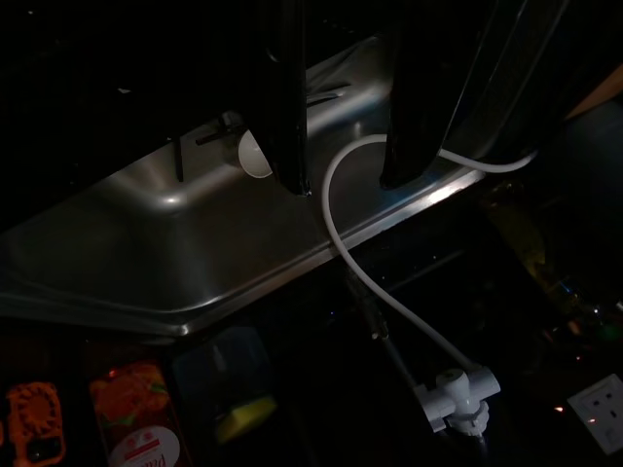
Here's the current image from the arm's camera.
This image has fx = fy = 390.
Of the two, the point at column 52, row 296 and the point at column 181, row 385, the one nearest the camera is the point at column 52, row 296.
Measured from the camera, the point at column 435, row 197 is 580 mm away.
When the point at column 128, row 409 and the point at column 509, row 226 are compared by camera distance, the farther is the point at column 509, row 226.
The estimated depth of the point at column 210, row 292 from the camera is 566 mm.
